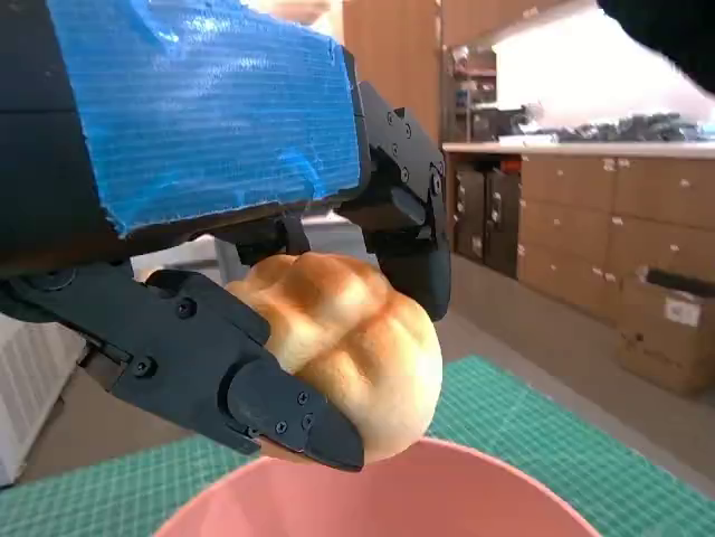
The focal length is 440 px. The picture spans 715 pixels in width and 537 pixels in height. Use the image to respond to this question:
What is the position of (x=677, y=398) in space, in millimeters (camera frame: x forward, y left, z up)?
(1569, -1162, -462)

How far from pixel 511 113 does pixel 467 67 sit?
0.719 metres

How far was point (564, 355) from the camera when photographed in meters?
1.923

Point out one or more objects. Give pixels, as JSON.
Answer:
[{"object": "bun", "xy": [342, 342]}]

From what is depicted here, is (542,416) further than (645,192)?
No

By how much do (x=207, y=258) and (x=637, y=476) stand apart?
2.874ft

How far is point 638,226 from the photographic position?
6.255ft

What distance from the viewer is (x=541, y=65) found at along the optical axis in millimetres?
2863

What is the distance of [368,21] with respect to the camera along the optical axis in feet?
11.821

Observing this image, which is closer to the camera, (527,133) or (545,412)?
(545,412)

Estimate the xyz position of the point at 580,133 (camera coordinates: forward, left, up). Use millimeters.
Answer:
(2443, -1259, 771)

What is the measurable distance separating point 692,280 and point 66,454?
226.6 centimetres

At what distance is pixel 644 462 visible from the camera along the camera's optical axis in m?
0.345

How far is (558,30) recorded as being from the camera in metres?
2.701

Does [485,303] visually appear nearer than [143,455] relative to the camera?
No

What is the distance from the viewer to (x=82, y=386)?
1856mm

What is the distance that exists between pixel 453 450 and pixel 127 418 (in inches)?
67.42

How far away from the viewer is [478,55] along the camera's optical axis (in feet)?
11.183
